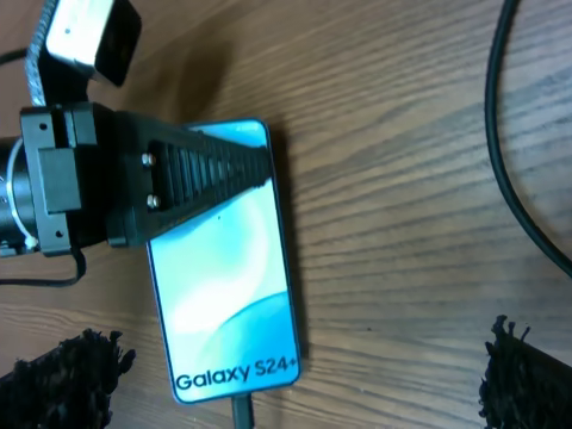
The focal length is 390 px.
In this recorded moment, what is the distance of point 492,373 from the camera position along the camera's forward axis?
9.2cm

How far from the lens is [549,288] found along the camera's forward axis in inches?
6.27

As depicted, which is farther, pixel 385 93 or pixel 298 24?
pixel 298 24

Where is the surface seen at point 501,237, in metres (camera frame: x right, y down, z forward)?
(0.097, 0.010, 0.169)

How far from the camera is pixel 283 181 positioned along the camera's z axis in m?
0.24

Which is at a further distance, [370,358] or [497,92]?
[370,358]

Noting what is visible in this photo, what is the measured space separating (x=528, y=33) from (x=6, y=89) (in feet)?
1.85

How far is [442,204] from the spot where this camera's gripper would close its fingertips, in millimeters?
121

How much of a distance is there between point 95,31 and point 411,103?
157mm

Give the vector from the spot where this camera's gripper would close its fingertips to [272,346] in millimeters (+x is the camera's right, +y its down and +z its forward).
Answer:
(-12, 42, 131)

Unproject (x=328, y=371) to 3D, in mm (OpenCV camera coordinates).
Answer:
(26, 95, 233)

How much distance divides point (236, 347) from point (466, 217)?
0.476 ft

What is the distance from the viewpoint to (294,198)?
23.7 cm

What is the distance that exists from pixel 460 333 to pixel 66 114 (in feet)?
0.68

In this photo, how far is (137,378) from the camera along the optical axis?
36.4 centimetres

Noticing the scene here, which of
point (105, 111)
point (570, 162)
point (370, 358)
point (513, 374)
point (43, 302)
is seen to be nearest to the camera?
point (513, 374)

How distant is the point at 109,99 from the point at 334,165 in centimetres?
24.2

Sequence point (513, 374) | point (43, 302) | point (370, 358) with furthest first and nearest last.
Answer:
1. point (43, 302)
2. point (370, 358)
3. point (513, 374)

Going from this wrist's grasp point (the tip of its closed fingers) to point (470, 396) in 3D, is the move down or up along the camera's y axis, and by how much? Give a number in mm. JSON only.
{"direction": "down", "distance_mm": 54}

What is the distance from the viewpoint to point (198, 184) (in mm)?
205

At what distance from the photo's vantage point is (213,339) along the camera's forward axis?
227 mm

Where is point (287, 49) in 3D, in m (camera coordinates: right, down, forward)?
(0.001, -0.099, 0.231)

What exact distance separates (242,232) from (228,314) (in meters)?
0.05

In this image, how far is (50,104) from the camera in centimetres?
19.2

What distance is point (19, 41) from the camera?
1.501ft

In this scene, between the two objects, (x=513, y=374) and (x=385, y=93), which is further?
(x=385, y=93)

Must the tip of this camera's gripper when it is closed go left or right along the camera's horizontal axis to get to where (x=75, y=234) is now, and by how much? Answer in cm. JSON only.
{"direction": "left", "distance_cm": 9.7}
